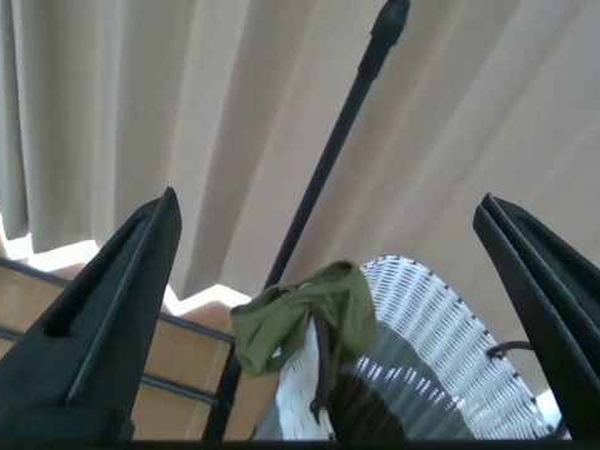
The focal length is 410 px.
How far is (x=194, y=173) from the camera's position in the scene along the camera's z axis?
0.805m

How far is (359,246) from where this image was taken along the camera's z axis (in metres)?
0.881

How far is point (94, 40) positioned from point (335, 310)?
566 mm

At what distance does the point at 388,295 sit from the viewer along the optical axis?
0.731m

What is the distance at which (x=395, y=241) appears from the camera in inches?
33.51

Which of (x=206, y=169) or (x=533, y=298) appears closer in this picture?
(x=533, y=298)

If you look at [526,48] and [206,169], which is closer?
[526,48]

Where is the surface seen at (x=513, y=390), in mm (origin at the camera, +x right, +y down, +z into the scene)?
(287, 224, 547)

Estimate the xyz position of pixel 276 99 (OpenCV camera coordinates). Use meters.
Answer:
(-0.039, -0.213, 0.695)

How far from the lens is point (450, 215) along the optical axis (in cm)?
81.0

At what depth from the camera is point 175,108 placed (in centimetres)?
70.4

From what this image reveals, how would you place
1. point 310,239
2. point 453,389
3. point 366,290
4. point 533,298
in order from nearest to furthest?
point 533,298, point 366,290, point 453,389, point 310,239

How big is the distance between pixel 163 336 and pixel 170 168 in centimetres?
35.2

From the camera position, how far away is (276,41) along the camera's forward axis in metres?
0.635

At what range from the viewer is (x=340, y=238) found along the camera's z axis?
2.858ft

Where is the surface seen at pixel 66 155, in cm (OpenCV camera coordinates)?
(-44.3, -13.2, 77.3)

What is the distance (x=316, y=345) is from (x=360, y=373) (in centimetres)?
39.8

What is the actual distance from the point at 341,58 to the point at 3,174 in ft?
2.315

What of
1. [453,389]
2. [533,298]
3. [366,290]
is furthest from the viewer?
[453,389]

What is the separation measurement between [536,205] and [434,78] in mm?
319

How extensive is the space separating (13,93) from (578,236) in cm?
103.6

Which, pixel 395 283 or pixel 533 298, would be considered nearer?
pixel 533 298

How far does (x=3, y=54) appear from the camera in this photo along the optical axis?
25.95 inches
